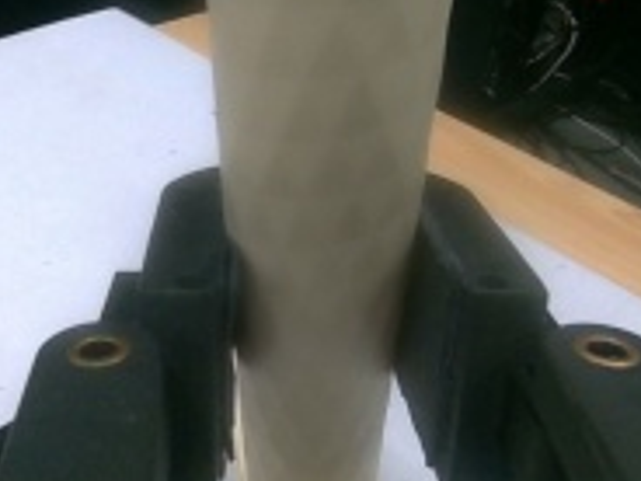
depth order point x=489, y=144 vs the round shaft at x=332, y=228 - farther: point x=489, y=144
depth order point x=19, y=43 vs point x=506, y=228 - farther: point x=19, y=43
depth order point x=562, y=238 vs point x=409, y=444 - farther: point x=562, y=238
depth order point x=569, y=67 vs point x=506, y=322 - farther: point x=569, y=67
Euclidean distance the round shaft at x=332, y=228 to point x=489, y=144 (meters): 0.385
